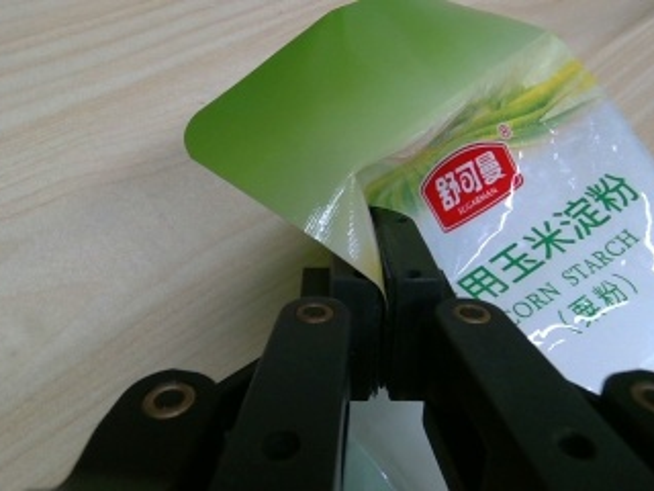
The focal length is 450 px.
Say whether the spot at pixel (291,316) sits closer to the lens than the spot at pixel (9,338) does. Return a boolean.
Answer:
True
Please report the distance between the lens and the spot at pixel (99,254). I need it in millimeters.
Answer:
Approx. 128 millimeters
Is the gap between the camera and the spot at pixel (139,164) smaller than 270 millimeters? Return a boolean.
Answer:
True
